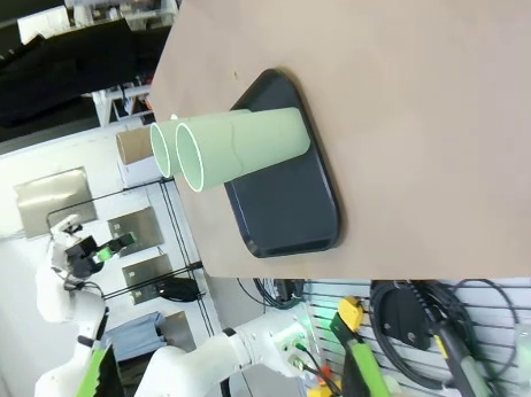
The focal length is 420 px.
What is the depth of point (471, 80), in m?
0.282
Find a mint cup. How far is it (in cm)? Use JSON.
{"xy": [224, 147], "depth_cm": 47.3}
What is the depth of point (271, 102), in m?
0.581
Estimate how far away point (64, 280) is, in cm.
99.8
